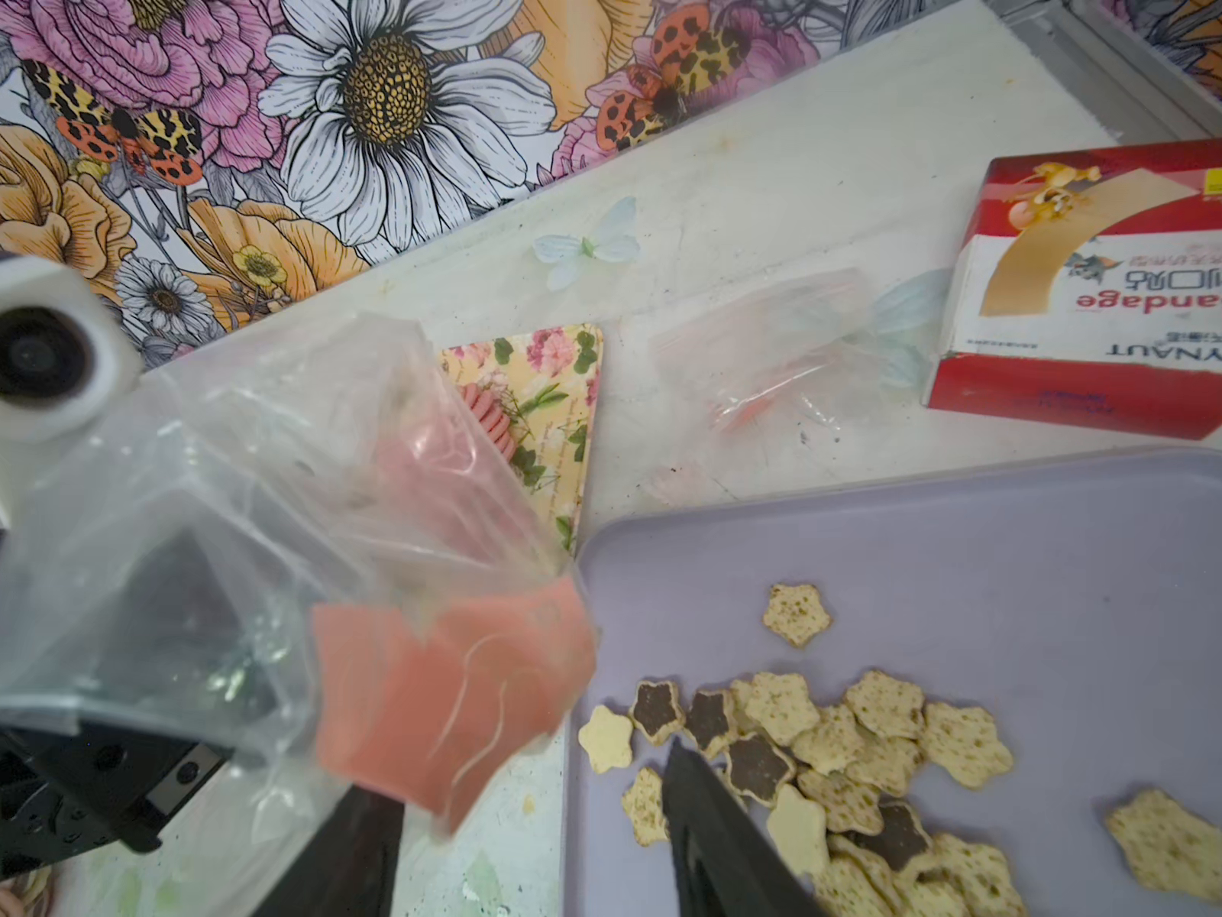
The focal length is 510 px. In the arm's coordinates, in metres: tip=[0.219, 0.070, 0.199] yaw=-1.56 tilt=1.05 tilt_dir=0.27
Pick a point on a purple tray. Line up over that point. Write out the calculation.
Purple tray: at (1070, 594)
Where the gripper would land: (702, 792)
Error right in the picture ≈ 0.167 m
Error up in the picture ≈ 0.070 m
Picture right, in the arm's axes = (cos(yaw), sin(yaw)) = (cos(-1.56), sin(-1.56)) = (0.011, -1.000)
Picture up, in the arm's axes = (-sin(yaw), cos(yaw)) = (1.000, 0.011)
Move = error right × picture right + error up × picture up = 0.167 × (0.011, -1.000) + 0.070 × (1.000, 0.011) = (0.072, -0.166) m
New position = tip + move = (0.219, 0.070) + (0.072, -0.166) = (0.291, -0.096) m
Distance to move = √(0.072² + (-0.166)²) = 0.181 m
Already lined up (within 0.02 m)? 0.181 ≥ 0.02, so no
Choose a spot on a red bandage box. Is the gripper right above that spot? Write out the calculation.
Red bandage box: at (1116, 284)
Where the gripper would land: (702, 792)
Error right in the picture ≈ 0.220 m
Error up in the picture ≈ 0.190 m
Picture right, in the arm's axes = (cos(yaw), sin(yaw)) = (cos(-1.56), sin(-1.56)) = (0.011, -1.000)
Picture up, in the arm's axes = (-sin(yaw), cos(yaw)) = (1.000, 0.011)
Move = error right × picture right + error up × picture up = 0.220 × (0.011, -1.000) + 0.190 × (1.000, 0.011) = (0.192, -0.218) m
New position = tip + move = (0.219, 0.070) + (0.192, -0.218) = (0.411, -0.148) m
Distance to move = √(0.192² + (-0.218)²) = 0.290 m
Lined up (within 0.02 m)? 0.290 ≥ 0.02, so no
